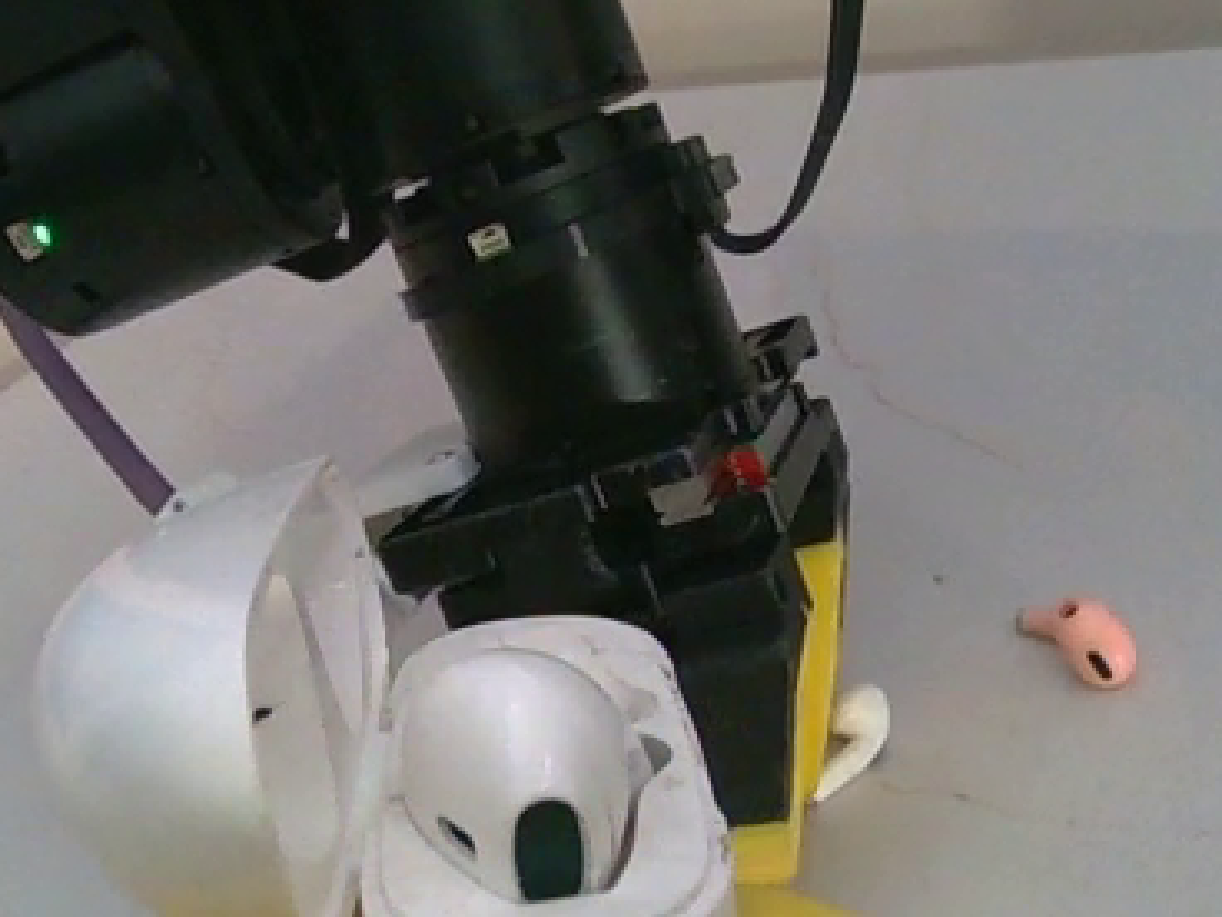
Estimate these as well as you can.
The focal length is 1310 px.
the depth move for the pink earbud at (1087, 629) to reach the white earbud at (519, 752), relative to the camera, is closer
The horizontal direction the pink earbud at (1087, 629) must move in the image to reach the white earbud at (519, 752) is left.
